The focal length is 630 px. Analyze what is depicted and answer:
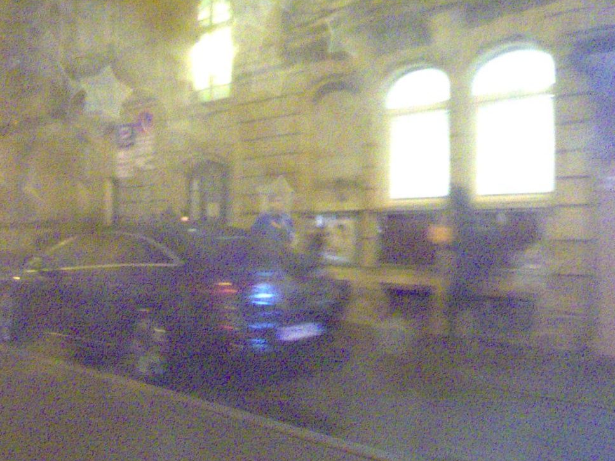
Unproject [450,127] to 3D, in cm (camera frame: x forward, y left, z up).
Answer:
(836, -190, 132)

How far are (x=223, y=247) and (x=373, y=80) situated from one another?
420 centimetres

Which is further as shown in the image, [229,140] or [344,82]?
[229,140]

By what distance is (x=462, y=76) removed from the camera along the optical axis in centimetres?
823

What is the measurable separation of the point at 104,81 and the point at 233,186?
4.28 m

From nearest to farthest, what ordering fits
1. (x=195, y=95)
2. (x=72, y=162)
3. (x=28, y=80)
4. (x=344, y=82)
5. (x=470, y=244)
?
(x=470, y=244)
(x=344, y=82)
(x=195, y=95)
(x=72, y=162)
(x=28, y=80)

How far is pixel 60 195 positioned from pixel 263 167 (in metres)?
7.18

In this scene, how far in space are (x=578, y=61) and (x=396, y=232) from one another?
10.5 ft

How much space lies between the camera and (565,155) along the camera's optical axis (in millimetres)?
7252

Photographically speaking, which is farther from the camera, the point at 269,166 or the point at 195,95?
the point at 195,95

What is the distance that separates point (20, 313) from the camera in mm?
7955

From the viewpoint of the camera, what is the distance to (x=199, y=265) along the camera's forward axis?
572cm

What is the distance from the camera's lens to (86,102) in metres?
13.9

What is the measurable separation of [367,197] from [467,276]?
8.01ft

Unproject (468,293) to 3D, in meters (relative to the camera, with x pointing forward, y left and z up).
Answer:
(7.31, -1.86, -0.70)

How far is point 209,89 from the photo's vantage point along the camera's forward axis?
12198 millimetres

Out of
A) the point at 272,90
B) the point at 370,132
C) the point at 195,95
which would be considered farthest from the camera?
the point at 195,95

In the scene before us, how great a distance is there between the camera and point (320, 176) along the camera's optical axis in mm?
10173

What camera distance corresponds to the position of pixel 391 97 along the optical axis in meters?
9.31

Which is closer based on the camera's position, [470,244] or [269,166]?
[470,244]

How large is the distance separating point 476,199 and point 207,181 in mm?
6512

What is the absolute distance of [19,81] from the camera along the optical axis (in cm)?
1739

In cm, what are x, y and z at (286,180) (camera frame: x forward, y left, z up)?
(1029, 33, 79)
